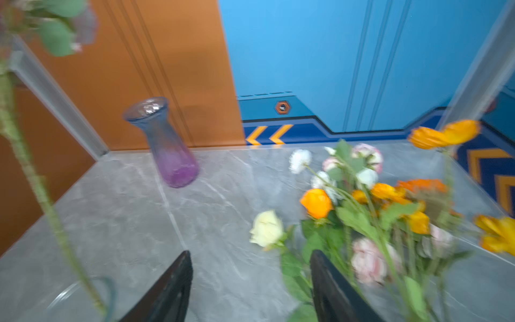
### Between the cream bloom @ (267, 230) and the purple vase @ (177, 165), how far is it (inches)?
Roughly 11.5in.

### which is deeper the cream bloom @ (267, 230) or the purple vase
The purple vase.

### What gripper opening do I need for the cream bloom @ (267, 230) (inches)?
Roughly 2.7in.

